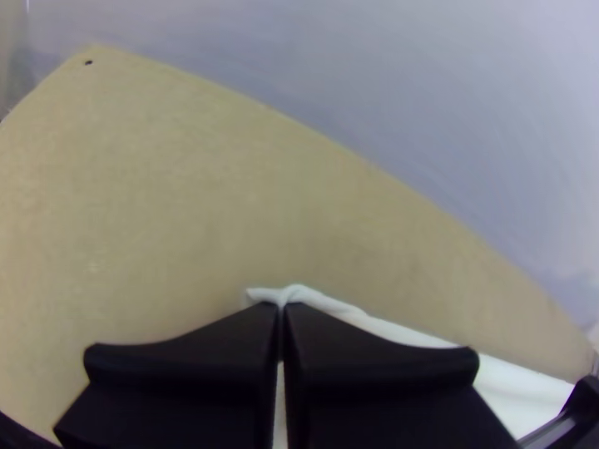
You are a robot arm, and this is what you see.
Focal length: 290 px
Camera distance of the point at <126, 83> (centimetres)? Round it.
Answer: 15
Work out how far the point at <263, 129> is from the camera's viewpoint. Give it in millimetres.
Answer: 179
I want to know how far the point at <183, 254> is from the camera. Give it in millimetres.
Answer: 128
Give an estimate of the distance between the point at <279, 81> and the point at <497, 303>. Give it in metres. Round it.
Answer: 0.32
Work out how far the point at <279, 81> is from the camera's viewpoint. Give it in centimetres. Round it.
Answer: 30
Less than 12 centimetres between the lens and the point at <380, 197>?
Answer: no
